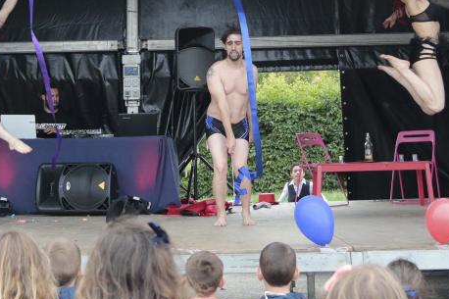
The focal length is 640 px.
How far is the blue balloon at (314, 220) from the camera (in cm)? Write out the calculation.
Edges: (317, 195), (317, 245)
Actual size ≈ 25.0 cm
Size in the image = 245 - 195 = 50 px
Distance = focal length * actual size / size in the image = 640 * 25.0 / 50 = 320.0 cm
